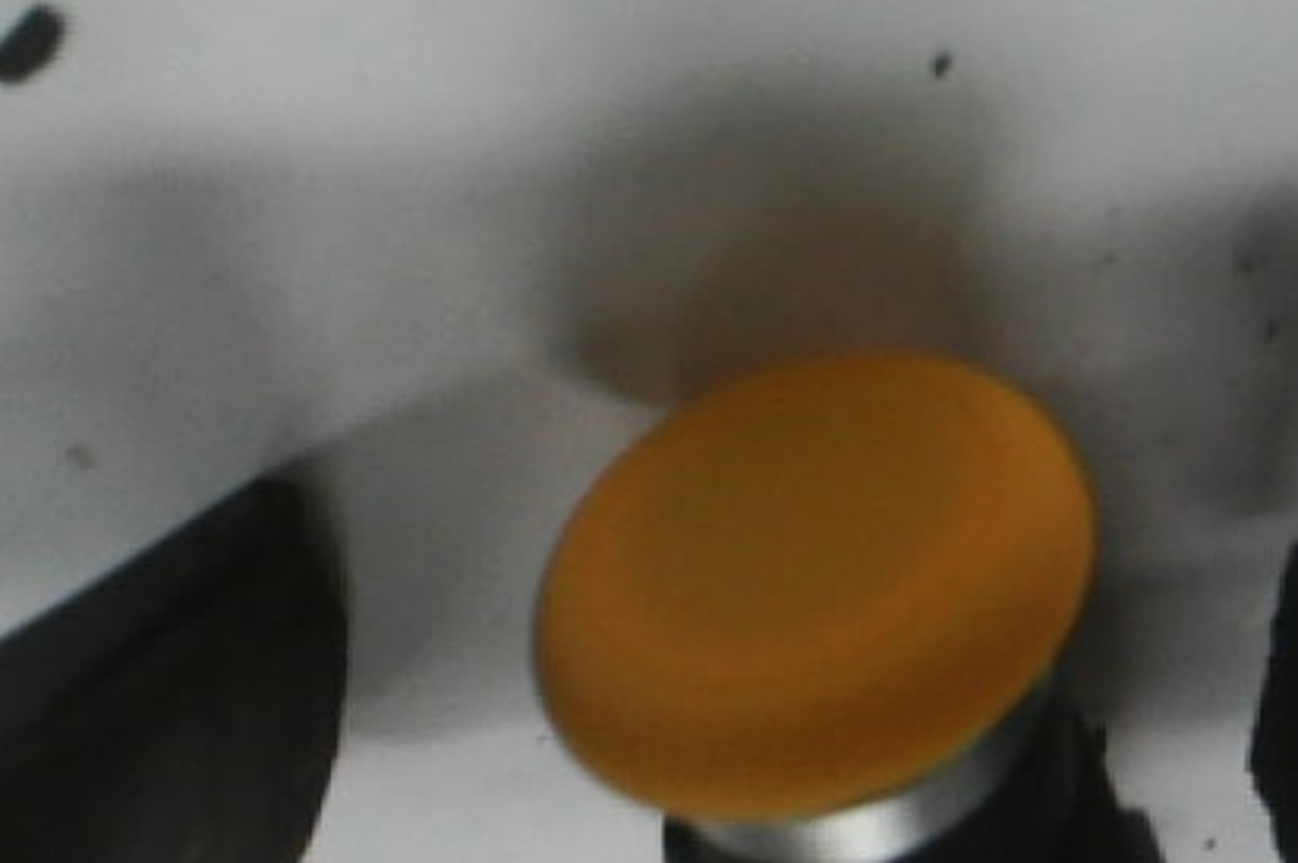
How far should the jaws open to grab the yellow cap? 3.8 cm.
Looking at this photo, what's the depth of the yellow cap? 9.8 cm.
